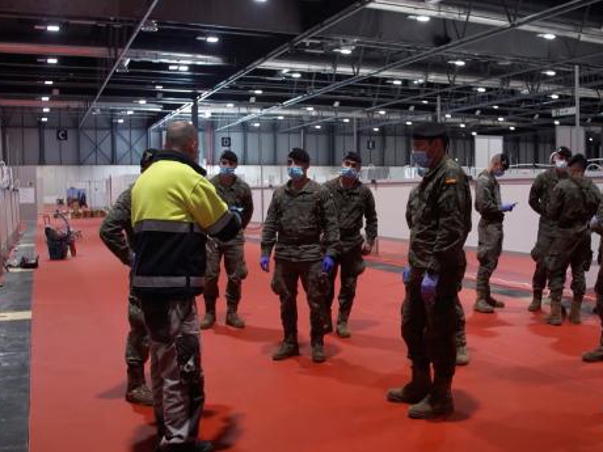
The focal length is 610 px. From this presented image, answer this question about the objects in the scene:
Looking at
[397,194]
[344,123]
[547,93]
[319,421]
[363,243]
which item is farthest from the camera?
[344,123]

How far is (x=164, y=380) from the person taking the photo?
3155 mm

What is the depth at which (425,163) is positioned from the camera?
3.76 m

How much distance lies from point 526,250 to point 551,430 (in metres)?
7.60

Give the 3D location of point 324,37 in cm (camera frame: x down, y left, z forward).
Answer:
(-422, -52, 1354)

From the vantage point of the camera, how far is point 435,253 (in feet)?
11.6

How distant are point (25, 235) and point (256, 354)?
1629 centimetres

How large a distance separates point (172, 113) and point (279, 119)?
8062 mm

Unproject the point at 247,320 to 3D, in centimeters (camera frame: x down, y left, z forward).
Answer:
(105, 60, 679)

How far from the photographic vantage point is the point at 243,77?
20.6 metres

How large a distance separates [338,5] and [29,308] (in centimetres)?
746

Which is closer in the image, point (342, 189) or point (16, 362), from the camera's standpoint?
point (16, 362)

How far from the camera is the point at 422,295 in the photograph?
3.55m

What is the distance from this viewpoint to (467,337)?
581 centimetres

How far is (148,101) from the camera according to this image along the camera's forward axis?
2277 cm

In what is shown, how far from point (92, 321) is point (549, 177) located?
17.4ft

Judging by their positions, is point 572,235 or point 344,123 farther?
point 344,123

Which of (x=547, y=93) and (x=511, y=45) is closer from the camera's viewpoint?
(x=511, y=45)

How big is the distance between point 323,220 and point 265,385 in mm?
1467

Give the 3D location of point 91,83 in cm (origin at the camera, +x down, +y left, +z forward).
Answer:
(-463, 681, 1995)

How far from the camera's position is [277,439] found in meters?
3.49

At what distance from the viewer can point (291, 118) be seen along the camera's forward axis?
32.1 meters

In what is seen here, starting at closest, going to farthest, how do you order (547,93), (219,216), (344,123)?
(219,216) → (547,93) → (344,123)
